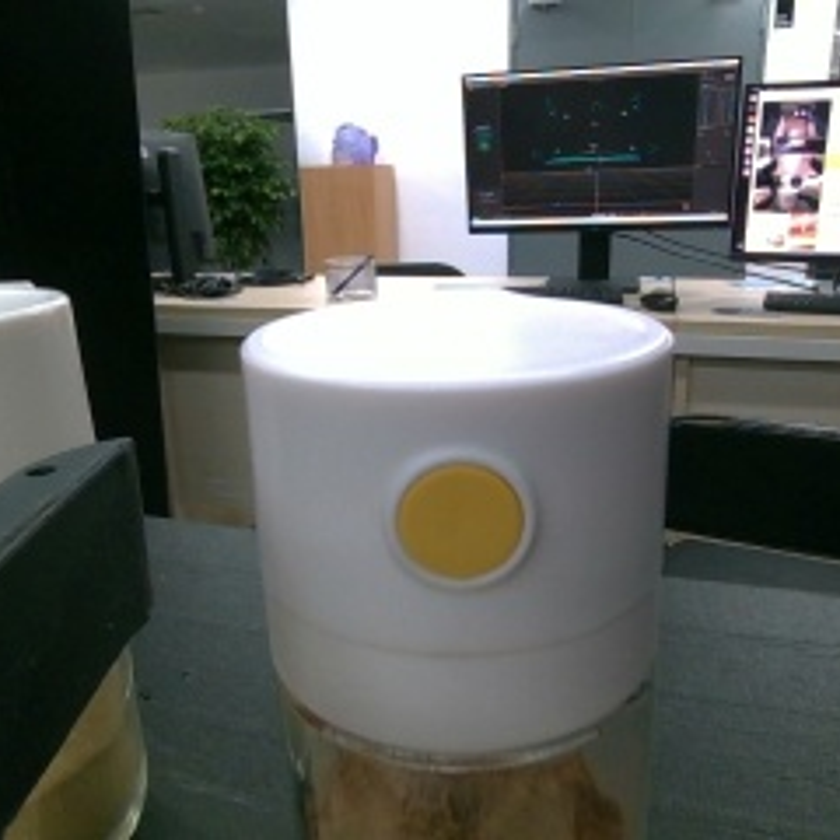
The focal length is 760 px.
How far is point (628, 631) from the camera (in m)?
0.10
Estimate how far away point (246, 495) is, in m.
1.79
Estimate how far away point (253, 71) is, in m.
5.01
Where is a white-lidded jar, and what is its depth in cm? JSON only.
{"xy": [463, 411], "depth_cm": 8.0}
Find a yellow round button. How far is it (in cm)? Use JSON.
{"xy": [463, 516], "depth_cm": 8.3}
